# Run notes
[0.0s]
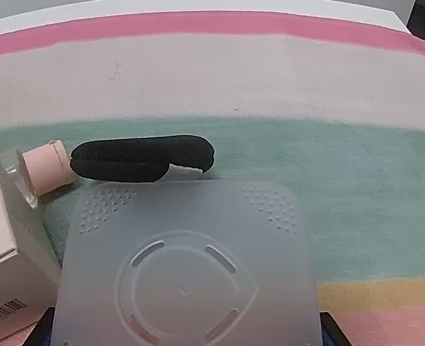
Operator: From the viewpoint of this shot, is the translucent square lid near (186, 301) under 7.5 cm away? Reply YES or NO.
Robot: NO
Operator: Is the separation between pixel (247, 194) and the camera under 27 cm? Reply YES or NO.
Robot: YES
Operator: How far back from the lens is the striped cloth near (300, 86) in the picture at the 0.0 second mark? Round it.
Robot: 20 cm
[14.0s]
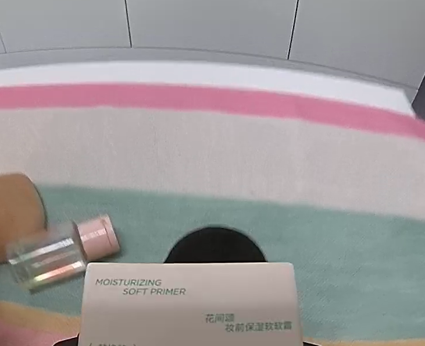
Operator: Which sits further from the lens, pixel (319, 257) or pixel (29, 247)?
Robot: pixel (319, 257)
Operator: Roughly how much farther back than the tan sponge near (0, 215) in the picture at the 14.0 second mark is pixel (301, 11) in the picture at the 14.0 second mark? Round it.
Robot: 70 cm
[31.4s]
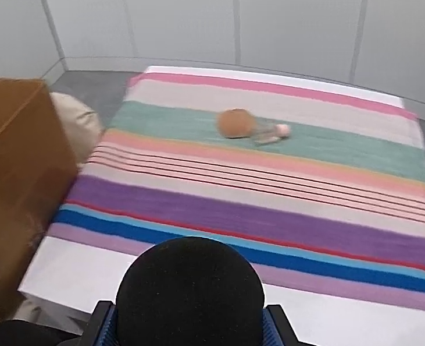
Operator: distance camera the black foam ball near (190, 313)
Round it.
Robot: 11 cm
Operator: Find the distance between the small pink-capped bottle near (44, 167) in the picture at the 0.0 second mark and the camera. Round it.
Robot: 13 cm
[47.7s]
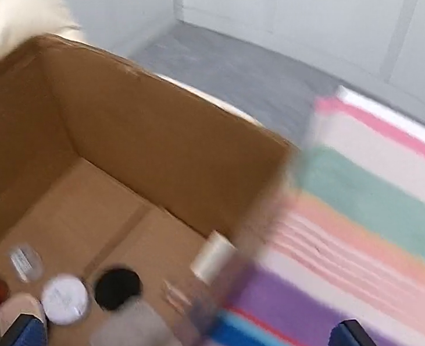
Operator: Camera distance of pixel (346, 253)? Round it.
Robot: 38 cm
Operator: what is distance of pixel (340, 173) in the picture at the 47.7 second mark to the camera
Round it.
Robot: 44 cm
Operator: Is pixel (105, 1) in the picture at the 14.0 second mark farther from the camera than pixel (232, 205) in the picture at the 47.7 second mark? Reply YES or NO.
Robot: YES
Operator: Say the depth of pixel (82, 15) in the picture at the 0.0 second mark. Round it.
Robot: 25 cm
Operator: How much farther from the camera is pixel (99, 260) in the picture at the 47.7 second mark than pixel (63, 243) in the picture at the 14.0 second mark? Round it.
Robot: 22 cm
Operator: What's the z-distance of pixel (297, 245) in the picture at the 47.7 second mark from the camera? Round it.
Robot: 38 cm
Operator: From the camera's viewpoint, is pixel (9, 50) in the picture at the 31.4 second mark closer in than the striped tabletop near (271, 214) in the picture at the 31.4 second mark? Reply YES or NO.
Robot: NO
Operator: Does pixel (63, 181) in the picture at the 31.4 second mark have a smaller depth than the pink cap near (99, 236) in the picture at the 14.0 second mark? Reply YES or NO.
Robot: NO
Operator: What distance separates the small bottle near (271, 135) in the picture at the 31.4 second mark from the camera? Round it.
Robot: 58 cm
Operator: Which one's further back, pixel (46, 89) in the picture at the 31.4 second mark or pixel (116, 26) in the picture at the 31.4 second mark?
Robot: pixel (116, 26) in the picture at the 31.4 second mark
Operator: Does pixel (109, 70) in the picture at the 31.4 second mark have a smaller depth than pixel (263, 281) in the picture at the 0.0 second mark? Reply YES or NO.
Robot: NO
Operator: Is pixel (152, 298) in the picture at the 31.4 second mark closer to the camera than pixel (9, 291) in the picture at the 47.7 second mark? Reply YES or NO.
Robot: YES
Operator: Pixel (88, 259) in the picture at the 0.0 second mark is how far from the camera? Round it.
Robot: 10 cm
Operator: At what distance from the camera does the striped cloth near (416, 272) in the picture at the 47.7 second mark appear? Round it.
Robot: 36 cm
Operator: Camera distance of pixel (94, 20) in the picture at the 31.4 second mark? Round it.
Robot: 147 cm
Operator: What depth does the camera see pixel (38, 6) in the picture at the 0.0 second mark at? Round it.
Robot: 90 cm
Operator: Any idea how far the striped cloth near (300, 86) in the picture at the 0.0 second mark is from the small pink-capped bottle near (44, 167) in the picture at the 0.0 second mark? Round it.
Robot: 14 cm
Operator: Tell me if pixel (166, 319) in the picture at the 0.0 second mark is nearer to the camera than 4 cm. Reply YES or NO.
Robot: NO
